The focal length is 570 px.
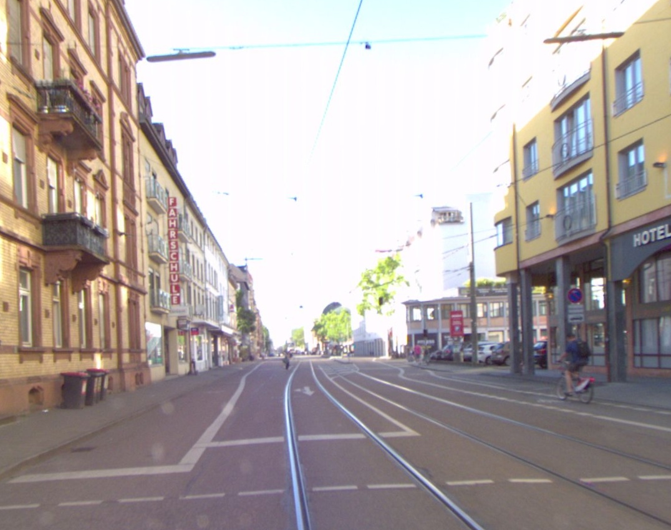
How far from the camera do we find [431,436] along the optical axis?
10.1 metres

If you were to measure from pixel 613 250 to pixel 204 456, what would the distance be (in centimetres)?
1683

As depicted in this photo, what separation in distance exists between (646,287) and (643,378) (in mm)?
3645

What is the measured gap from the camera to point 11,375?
12.9 metres

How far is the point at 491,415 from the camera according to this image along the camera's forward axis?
13.1 metres

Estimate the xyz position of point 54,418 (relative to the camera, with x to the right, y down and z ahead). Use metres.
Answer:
(-7.29, 3.92, 13.52)

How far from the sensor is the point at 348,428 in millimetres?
11316

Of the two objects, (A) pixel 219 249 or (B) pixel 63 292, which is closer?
(B) pixel 63 292

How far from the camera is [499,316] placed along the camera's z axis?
63154 millimetres

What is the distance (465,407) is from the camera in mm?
14856

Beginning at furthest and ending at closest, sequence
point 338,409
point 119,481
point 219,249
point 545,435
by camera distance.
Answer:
point 219,249, point 338,409, point 545,435, point 119,481

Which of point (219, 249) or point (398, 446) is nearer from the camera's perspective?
point (398, 446)

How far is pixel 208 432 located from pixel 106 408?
6266mm

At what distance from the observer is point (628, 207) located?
65.1ft

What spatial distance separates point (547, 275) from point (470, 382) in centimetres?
933

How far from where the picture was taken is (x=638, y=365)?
23.8m

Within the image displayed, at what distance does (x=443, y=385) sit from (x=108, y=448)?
49.7 ft

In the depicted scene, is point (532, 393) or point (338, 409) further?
point (532, 393)

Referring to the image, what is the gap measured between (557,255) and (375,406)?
12587 mm

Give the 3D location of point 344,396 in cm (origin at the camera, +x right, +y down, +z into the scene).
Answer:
(22, 442, 1870)

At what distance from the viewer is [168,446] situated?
33.7 feet

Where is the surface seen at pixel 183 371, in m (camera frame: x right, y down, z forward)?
(-10.32, 7.14, 36.56)

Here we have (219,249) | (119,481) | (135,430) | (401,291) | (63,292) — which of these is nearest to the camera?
(119,481)
